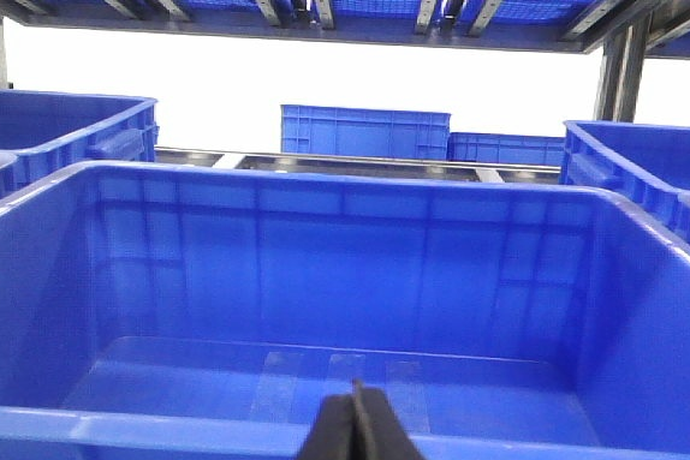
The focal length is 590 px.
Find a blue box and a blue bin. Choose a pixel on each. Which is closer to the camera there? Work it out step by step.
Blue box: at (505, 149), depth ≈ 176.6 cm
Blue bin: at (313, 129), depth ≈ 147.7 cm
Depths: 147.7 < 176.6
Closer: blue bin
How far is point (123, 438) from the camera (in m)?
0.187
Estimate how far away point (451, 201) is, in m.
0.468
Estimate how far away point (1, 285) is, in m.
0.368
